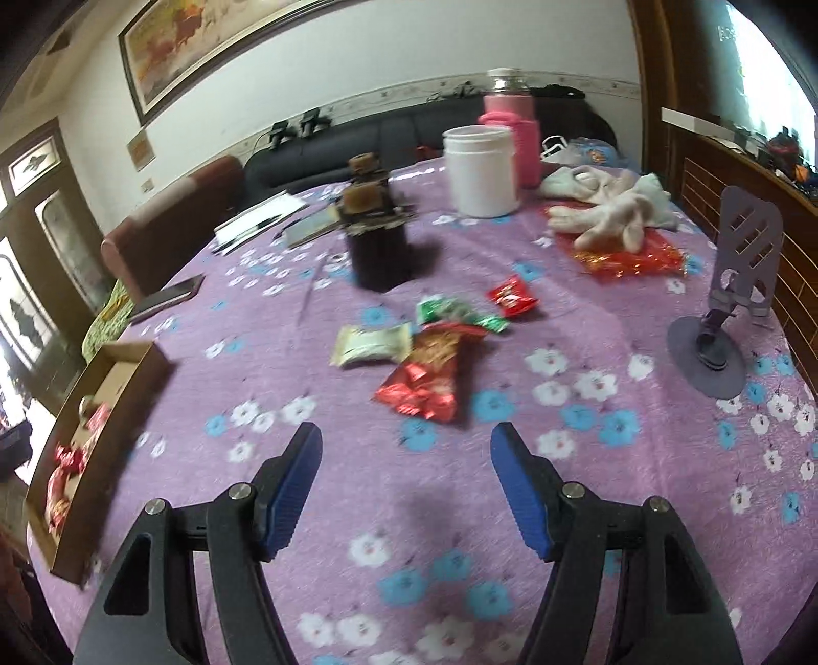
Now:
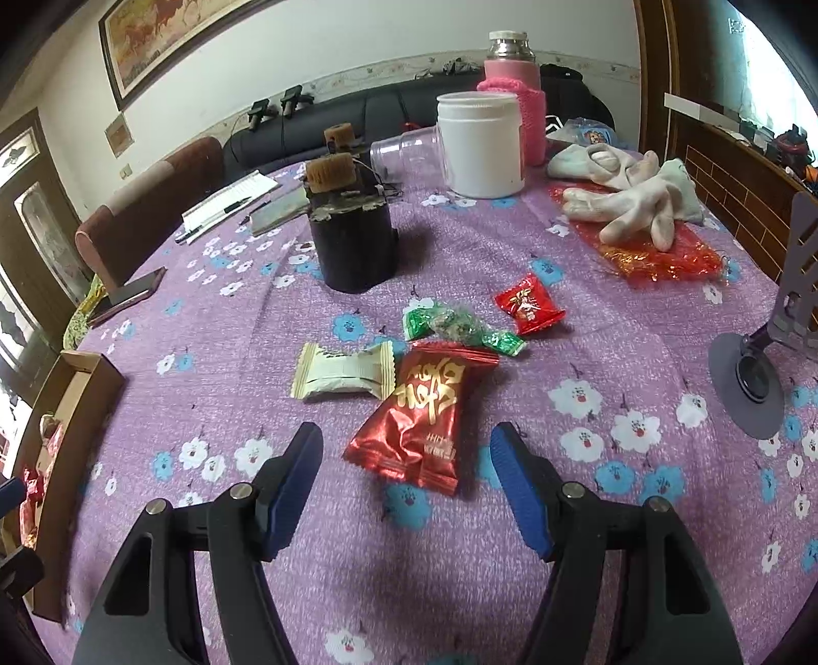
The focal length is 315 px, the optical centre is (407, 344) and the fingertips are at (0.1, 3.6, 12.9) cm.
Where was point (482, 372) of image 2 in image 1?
[474, 341]
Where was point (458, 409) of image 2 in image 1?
[456, 363]
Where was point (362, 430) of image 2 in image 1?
[387, 382]
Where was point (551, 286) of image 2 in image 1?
[530, 282]
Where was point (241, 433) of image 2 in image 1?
[289, 394]
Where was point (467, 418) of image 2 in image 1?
[462, 372]
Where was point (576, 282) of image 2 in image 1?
[550, 278]
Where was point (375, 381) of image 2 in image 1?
[397, 349]
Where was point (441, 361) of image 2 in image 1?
[445, 332]
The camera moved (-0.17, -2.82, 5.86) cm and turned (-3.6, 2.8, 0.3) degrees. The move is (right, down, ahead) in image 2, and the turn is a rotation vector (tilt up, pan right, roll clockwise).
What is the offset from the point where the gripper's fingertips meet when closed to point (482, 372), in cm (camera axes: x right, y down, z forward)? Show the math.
Same point in image 1: (474, 341)
Lens distortion: small
Without the rotation = (474, 341) rotated by (3.6, -2.8, -0.3) degrees = (458, 321)
Disparity in y = 321 - 372 = -51 px
Pixels from centre = 321 - 344 = -23 px
Depth = (focal length * move down - pixels from centre * move ahead) / disparity = (315 * (-2.82) - (-23) * 5.86) / (-51) = (-888.3 - (-134.78)) / (-51) = -753.52 / (-51) = 14.8 cm
Right of the camera = (x - centre x) * depth / focal length = (482 - 407) * 14.8 / 315 = 3.5 cm
Down from the camera = (y - centre y) * depth / focal length = (372 - 344) * 14.8 / 315 = 1.3 cm
Offset = (right, down, depth) - fingertips = (3.5, 1.3, 14.8) - (0.1, 3.6, 12.9) = (3.4, -2.3, 1.9) cm
Would the fingertips close on that exact spot? no
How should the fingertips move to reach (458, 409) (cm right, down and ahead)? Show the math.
Same point in image 1: (456, 363)
Lens distortion: small
Without the rotation = (456, 363) rotated by (3.6, -2.8, -0.3) degrees = (440, 343)
Disparity in y = 343 - 409 = -66 px
Pixels from centre = 343 - 344 = -1 px
Depth = (focal length * move down - pixels from centre * move ahead) / disparity = (315 * (-2.82) - (-1) * 5.86) / (-66) = (-888.3 - (-5.86)) / (-66) = -882.44 / (-66) = 13.4 cm
Right of the camera = (x - centre x) * depth / focal length = (458 - 407) * 13.4 / 315 = 2.2 cm
Down from the camera = (y - centre y) * depth / focal length = (409 - 344) * 13.4 / 315 = 2.8 cm
Offset = (right, down, depth) - fingertips = (2.2, 2.8, 13.4) - (0.1, 3.6, 12.9) = (2.1, -0.8, 0.5) cm
Would the fingertips close on that exact spot? maybe
